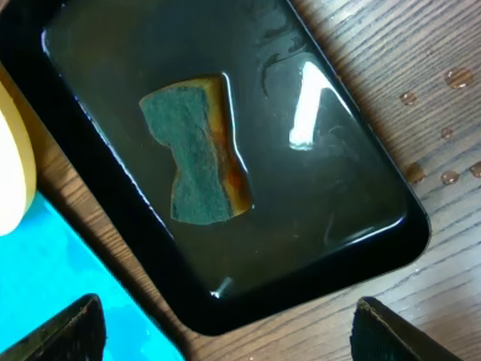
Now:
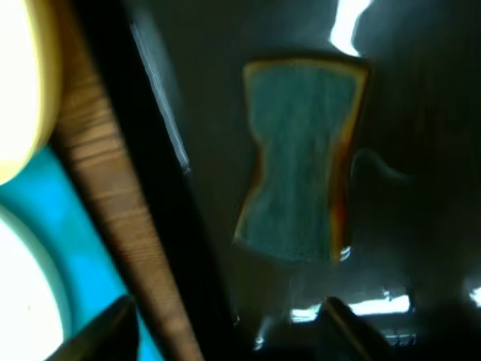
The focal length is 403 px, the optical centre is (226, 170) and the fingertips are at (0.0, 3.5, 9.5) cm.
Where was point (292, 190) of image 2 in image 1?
[189, 172]
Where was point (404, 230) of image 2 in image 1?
[284, 181]
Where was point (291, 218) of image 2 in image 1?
[195, 192]
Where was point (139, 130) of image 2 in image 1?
[87, 163]
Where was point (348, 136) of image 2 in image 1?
[218, 126]
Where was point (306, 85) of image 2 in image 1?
[173, 100]
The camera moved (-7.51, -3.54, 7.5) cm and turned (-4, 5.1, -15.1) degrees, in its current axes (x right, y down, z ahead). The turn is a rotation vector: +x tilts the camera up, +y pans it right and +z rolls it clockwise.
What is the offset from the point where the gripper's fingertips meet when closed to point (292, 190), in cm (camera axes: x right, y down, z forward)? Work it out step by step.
In image 1: (189, 172)
Lens distortion: small
Corrected for the turn = (189, 172) rotated by (4, -5.1, 15.1) degrees = (157, 129)
Disparity in x = 157 - 292 = -135 px
Pixels from centre = 157 - 226 = -69 px
Depth = (focal length * move right - pixels from centre * move ahead) / disparity = (403 * (-7.51) - (-69) * 7.5) / (-135) = (-3026.53 - (-517.5)) / (-135) = -2509.03 / (-135) = 18.6 cm
Right of the camera = (x - centre x) * depth / focal length = (292 - 226) * 18.6 / 403 = 3.0 cm
Down from the camera = (y - centre y) * depth / focal length = (190 - 170) * 18.6 / 403 = 0.9 cm
From the fingertips = (right, down, depth) - fingertips = (3.0, 0.9, 18.6) - (0.0, 3.5, 9.5) = (3.0, -2.6, 9.1) cm
Between the fingers? no
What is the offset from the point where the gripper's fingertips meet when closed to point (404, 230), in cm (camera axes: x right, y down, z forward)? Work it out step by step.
In image 1: (284, 181)
Lens distortion: small
Corrected for the turn = (284, 181) rotated by (4, -5.1, 15.1) degrees = (247, 163)
Disparity in x = 247 - 404 = -157 px
Pixels from centre = 247 - 226 = 21 px
Depth = (focal length * move right - pixels from centre * move ahead) / disparity = (403 * (-7.51) - 21 * 7.5) / (-157) = (-3026.53 - 157.5) / (-157) = -3184.03 / (-157) = 20.3 cm
Right of the camera ≈ 9.1 cm
Down from the camera ≈ 3.1 cm
From the fingertips = (right, down, depth) - fingertips = (9.1, 3.1, 20.3) - (0.0, 3.5, 9.5) = (9.1, -0.4, 10.8) cm
Between the fingers? no
